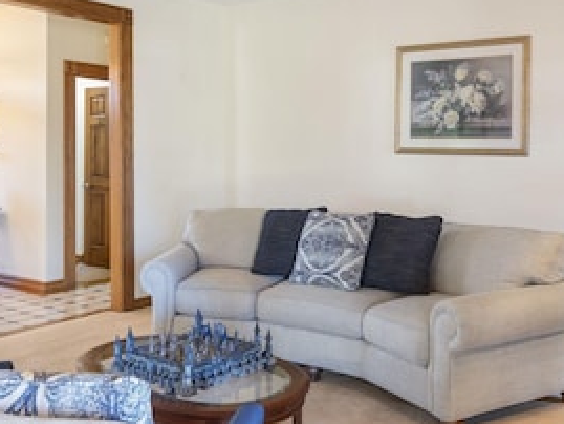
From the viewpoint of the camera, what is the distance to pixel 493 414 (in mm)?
3073

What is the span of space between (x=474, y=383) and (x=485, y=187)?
6.31ft

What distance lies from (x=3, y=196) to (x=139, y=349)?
4.27m

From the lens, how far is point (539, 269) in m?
3.09

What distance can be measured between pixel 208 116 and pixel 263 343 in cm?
325

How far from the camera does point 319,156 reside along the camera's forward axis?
17.4 ft

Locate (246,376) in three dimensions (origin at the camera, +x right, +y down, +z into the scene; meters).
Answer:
(-0.13, 0.63, 2.56)

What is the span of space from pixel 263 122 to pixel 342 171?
0.95 metres

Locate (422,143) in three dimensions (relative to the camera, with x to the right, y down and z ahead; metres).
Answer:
(1.06, -0.51, 4.69)

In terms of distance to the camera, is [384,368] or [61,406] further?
[384,368]

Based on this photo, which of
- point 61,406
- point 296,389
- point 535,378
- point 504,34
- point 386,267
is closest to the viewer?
point 61,406

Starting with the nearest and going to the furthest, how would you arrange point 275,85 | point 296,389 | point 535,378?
point 296,389 → point 535,378 → point 275,85

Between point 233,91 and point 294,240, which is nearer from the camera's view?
point 294,240

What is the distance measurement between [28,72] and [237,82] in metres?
1.95

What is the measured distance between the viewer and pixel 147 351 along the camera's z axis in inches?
107

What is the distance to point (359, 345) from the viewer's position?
130 inches

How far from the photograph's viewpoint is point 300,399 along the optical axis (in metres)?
2.38

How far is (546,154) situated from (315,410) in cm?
227

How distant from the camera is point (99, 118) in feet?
24.0

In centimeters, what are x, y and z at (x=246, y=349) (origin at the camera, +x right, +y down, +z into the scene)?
(-14, 56, 270)

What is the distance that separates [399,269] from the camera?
351 centimetres

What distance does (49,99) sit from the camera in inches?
232

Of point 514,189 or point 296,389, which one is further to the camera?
point 514,189
